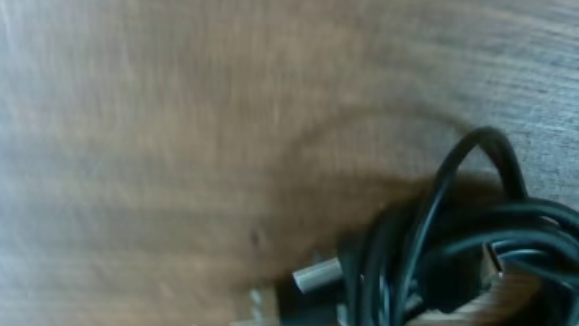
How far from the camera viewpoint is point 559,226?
13.6 cm

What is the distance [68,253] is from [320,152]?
2.74 inches

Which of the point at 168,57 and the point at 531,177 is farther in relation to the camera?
the point at 531,177

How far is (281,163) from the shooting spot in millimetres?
134

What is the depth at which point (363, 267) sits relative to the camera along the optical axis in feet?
0.438

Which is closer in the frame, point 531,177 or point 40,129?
point 40,129

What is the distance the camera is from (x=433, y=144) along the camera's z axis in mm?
138

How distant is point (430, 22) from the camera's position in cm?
12.9

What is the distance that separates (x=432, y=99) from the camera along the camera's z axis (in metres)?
0.135

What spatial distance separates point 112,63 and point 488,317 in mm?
134

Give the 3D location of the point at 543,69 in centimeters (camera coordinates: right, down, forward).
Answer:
(7.0, -2.6, 13.7)

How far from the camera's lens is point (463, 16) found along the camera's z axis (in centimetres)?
13.0

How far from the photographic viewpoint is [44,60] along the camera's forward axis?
0.391 ft

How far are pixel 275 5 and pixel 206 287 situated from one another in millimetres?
76

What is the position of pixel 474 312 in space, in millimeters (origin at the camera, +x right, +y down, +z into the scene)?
(60, 49, 157)

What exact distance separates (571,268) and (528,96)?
51 mm
